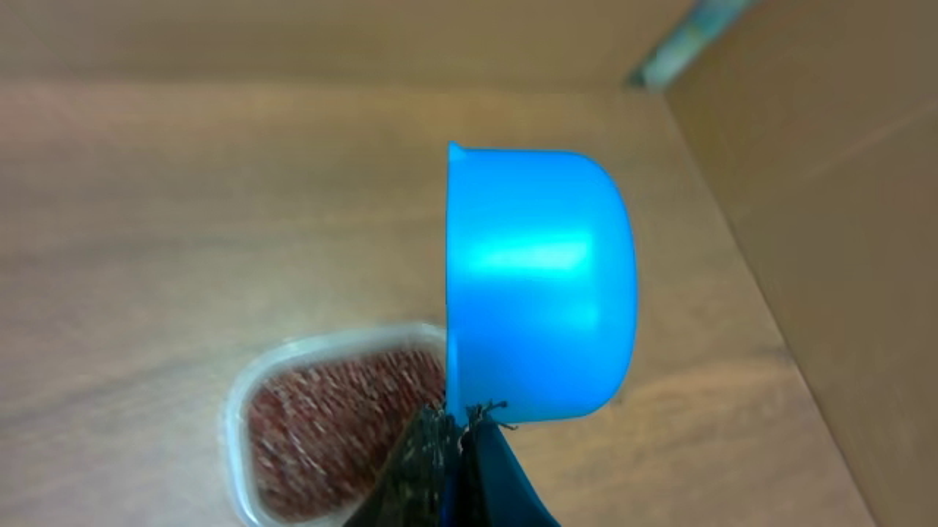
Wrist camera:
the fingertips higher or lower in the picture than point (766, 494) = higher
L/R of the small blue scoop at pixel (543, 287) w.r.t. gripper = right
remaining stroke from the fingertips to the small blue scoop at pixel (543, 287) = 2.2 centimetres
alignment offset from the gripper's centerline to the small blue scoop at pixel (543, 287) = 1.7 centimetres right, then 2.2 centimetres up
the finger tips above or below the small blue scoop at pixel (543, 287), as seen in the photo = below
